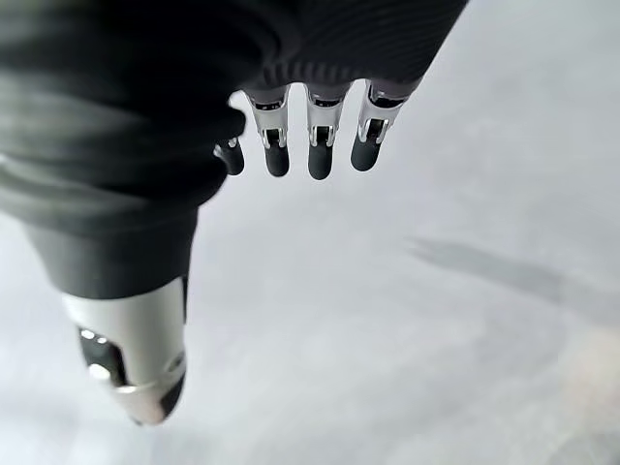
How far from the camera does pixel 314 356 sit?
30.9 centimetres

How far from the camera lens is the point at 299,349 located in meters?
0.302

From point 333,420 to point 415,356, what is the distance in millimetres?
114

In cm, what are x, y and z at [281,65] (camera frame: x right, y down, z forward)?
(-0.3, -4.5, 7.6)

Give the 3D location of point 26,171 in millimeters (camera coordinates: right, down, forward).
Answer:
(-43, -12, 49)

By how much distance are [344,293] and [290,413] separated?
14.0cm

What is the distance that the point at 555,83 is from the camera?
0.307 meters

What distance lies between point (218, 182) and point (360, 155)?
109mm

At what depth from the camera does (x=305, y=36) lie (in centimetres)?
6.7

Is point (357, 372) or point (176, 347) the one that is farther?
point (357, 372)

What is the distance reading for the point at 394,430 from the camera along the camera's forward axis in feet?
1.192

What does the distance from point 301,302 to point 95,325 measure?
0.230 meters

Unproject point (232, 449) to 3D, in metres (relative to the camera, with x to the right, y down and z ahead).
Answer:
(-0.064, 0.206, 0.311)

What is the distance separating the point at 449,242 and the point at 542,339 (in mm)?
212

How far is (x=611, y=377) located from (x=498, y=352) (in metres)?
0.258

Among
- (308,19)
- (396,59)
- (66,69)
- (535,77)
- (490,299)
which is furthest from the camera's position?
(490,299)

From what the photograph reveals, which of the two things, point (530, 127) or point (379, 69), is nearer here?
point (379, 69)

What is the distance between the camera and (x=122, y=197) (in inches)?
2.05

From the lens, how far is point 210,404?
292 mm

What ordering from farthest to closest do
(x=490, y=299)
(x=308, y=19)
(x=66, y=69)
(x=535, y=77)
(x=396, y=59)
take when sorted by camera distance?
1. (x=490, y=299)
2. (x=535, y=77)
3. (x=396, y=59)
4. (x=308, y=19)
5. (x=66, y=69)

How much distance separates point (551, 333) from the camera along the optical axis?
393 millimetres

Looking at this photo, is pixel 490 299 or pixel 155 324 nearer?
pixel 155 324

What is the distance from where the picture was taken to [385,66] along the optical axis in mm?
85
